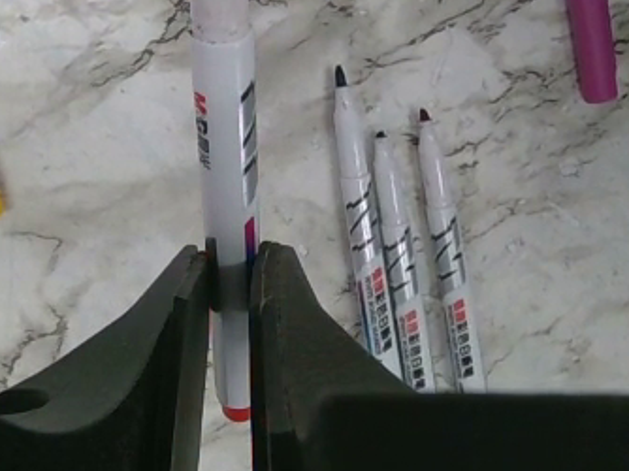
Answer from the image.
Is it the surface at (161, 345) or the surface at (330, 451) that's farther from the camera?
surface at (161, 345)
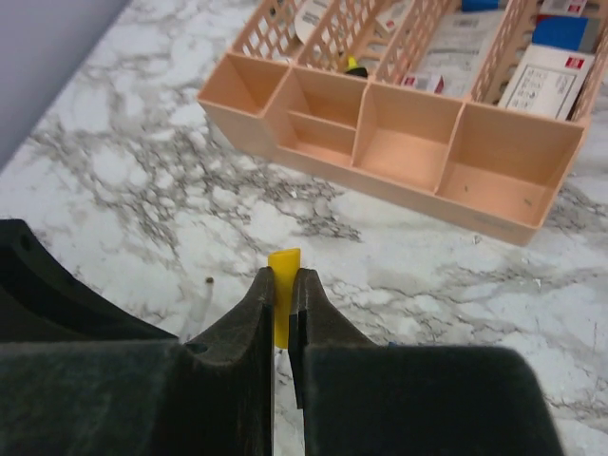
Is it the surface at (164, 68) or the surface at (311, 145) that's farther from the camera?
surface at (164, 68)
